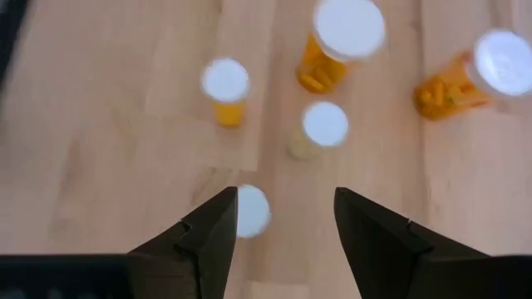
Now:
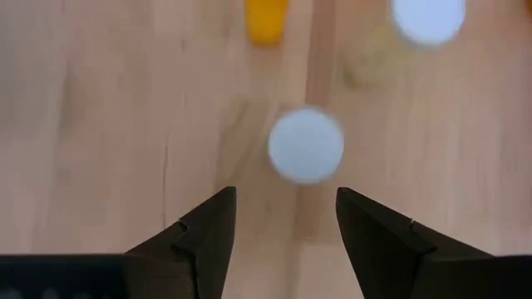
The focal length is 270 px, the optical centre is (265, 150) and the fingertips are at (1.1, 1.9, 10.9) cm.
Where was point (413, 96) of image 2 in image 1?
[336, 167]
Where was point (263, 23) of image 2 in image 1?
[227, 115]
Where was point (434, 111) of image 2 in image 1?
[352, 179]
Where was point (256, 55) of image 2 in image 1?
[222, 133]
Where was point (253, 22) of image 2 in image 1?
[219, 113]
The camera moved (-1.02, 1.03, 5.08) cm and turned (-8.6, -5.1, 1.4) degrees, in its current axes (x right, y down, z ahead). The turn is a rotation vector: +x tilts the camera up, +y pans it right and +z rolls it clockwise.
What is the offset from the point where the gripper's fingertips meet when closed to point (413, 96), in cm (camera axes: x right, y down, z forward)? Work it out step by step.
In image 1: (336, 167)
Lens distortion: small
Corrected for the turn = (336, 167) rotated by (8.6, 5.1, -1.4) degrees = (363, 124)
Parallax in x = 363 − 413 = -50 px
Pixels from centre = 363 − 265 = 98 px
Depth = (focal length × move right − pixels from centre × move ahead) / parallax = (270 × (-1.02) − 98 × 5.08) / (-50) = (-275.4 − 497.84) / (-50) = -773.24 / (-50) = 15.5 cm
Right of the camera = (x − centre x) × depth / focal length = (413 − 265) × 15.5 / 270 = 8.5 cm
Down from the camera = (y − centre y) × depth / focal length = (96 − 150) × 15.5 / 270 = -3.1 cm
Offset = (right, down, depth) − fingertips = (8.5, -3.1, 15.5) − (1.1, 1.9, 10.9) = (7.4, -5.0, 4.6) cm
Would the fingertips close on that exact spot? no
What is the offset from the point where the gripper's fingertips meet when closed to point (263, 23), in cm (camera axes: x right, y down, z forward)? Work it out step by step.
In image 1: (227, 115)
Lens distortion: small
Corrected for the turn = (227, 115) rotated by (8.6, 5.1, -1.4) degrees = (249, 74)
Parallax in y = 74 − 23 = 51 px
Pixels from centre = 74 − 150 = -76 px
Depth = (focal length × move down − pixels from centre × move ahead) / parallax = (270 × 1.03 − (-76) × 5.08) / 51 = (278.1 − (-386.08)) / 51 = 664.18 / 51 = 13.0 cm
Right of the camera = (x − centre x) × depth / focal length = (263 − 265) × 13.0 / 270 = -0.1 cm
Down from the camera = (y − centre y) × depth / focal length = (23 − 150) × 13.0 / 270 = -6.1 cm
Offset = (right, down, depth) − fingertips = (-0.1, -6.1, 13.0) − (1.1, 1.9, 10.9) = (-1.2, -8.0, 2.1) cm
Would the fingertips close on that exact spot? no
